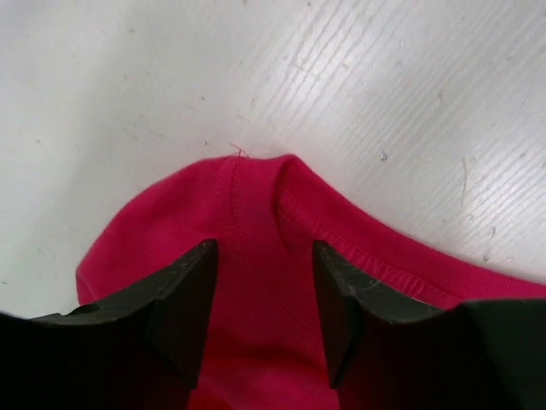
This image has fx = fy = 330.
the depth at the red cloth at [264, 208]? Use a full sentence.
In this image, the depth of the red cloth at [264, 208] is roughly 15.1 cm.

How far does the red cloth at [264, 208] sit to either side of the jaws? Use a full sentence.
To be in line with the red cloth at [264, 208], the fingertips should slide 0.1 cm to the right.

